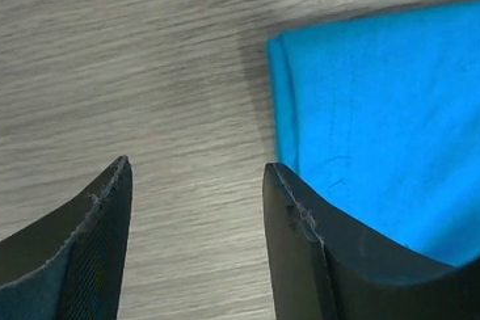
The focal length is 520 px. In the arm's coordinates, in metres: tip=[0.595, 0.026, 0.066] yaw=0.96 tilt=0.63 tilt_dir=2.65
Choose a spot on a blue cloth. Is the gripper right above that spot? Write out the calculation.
Blue cloth: pixel (466, 127)
Going straight down, the gripper lands at: (212, 125)
Gap right in the image ≈ 0.090 m
Gap up in the image ≈ 0.002 m
Image right, in the arm's axes = (cos(yaw), sin(yaw)) = (cos(0.96), sin(0.96)) = (0.574, 0.819)
Image up, in the arm's axes = (-sin(yaw), cos(yaw)) = (-0.819, 0.574)
Move = gap right * image right + gap up * image up = 0.090 * (0.574, 0.819) + 0.002 * (-0.819, 0.574) = (0.050, 0.075) m
New position = tip + move = (0.595, 0.026) + (0.050, 0.075) = (0.645, 0.101) m
Distance to move = sqrt(0.050^2 + 0.075^2) = 0.090 m
Lined up (within 0.02 m)? 0.090 >= 0.02, so no
